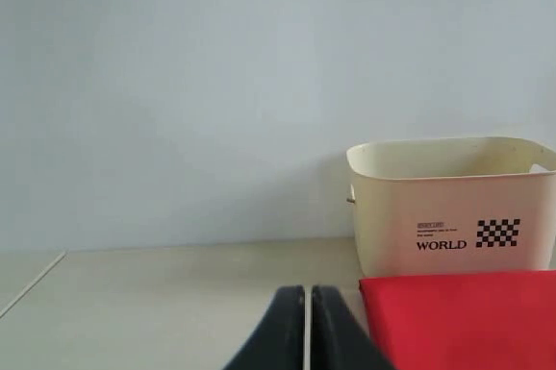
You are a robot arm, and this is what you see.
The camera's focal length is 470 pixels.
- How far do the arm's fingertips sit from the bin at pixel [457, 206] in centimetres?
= 44
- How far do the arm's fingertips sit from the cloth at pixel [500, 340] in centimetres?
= 39
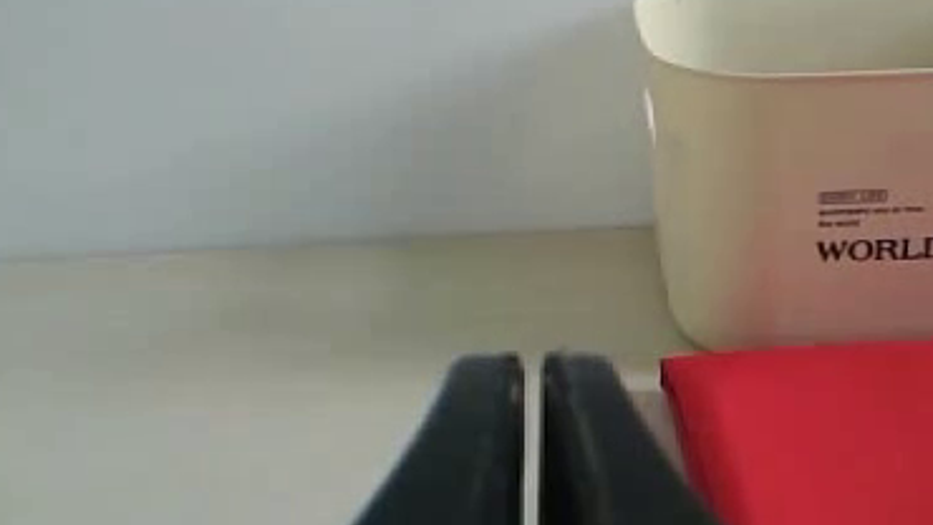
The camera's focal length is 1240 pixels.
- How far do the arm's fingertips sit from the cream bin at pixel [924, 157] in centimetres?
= 44
